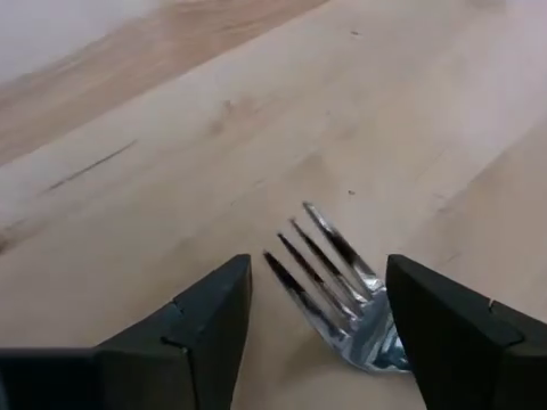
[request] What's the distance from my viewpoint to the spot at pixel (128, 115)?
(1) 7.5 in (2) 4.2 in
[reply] 2
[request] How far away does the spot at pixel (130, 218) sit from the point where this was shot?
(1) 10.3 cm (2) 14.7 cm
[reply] 1
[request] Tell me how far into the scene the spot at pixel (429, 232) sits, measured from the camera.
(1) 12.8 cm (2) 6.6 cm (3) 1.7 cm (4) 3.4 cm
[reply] 1
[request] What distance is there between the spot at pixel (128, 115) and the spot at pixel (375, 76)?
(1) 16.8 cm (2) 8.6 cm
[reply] 2
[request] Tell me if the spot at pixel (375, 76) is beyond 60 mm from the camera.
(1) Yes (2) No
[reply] 1
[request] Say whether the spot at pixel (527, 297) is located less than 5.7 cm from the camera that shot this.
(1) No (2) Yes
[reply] 1
